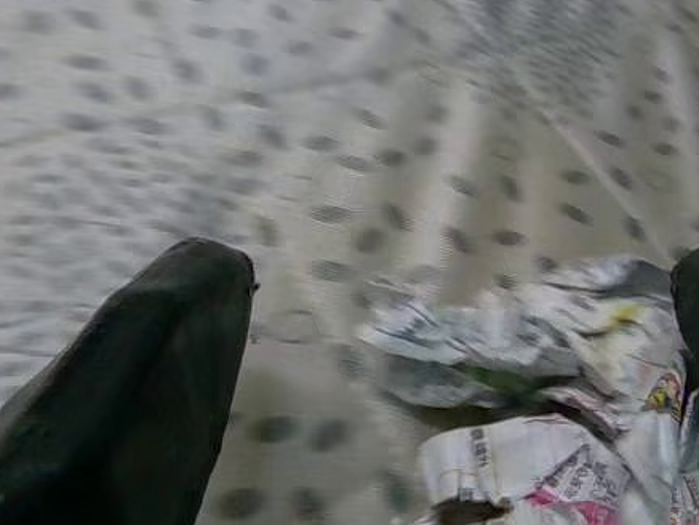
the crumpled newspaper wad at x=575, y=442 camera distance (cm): 10.2
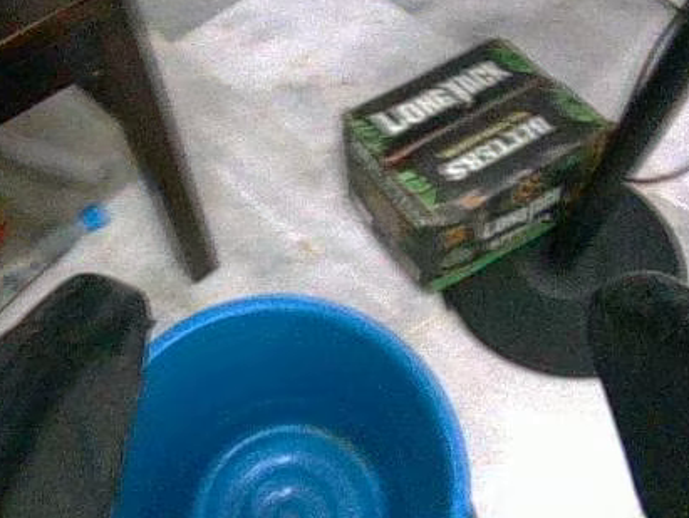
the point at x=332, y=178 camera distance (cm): 88.0
